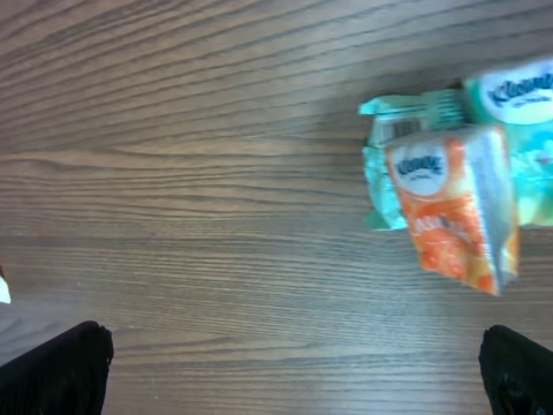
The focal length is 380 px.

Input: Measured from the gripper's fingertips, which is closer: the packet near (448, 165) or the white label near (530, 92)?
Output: The packet
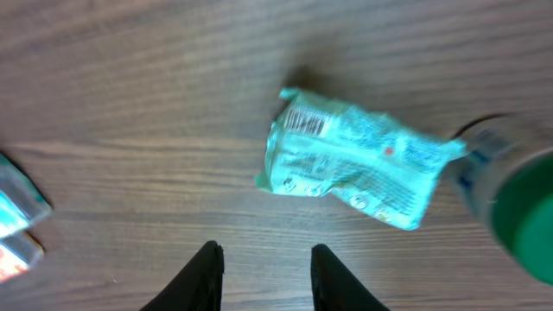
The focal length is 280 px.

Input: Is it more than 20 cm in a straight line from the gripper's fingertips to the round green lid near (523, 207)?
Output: No
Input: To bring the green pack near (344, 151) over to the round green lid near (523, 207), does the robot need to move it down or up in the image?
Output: Down
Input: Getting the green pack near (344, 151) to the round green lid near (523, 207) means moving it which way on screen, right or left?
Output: Right
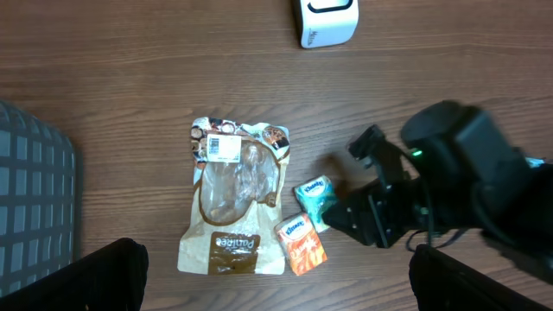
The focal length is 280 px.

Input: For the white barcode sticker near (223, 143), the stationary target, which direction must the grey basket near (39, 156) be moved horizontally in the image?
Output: Right
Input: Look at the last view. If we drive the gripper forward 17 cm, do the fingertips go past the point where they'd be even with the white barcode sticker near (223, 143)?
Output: No
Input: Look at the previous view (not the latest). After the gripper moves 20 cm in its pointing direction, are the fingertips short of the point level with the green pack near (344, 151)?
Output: No
